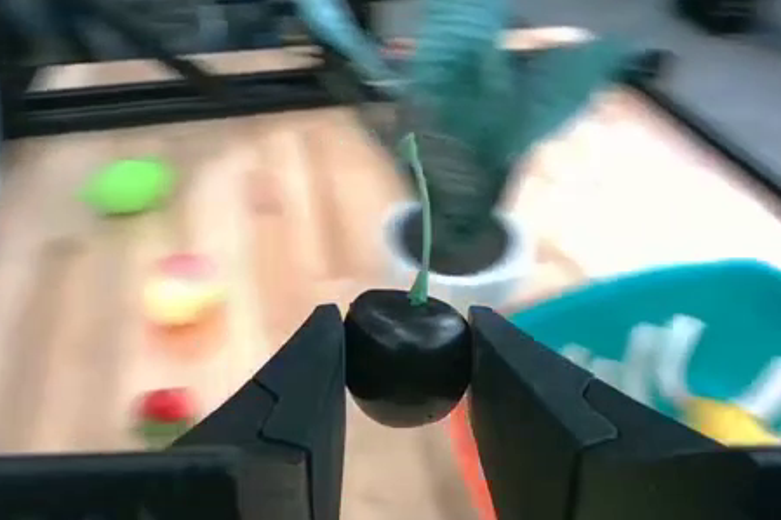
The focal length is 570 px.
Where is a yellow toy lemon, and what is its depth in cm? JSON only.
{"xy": [717, 420], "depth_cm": 31.8}
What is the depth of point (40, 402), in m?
0.358
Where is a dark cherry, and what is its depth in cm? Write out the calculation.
Position in the image: (407, 341)
Edges: (408, 300), (408, 426)
Size in pixels = 426 - 300 = 126 px
Actual size ≈ 2.3 cm
Depth = focal length * actual size / size in pixels = 570 * 2.3 / 126 = 10.4 cm
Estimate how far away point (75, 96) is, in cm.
63.8
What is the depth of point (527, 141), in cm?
30.6
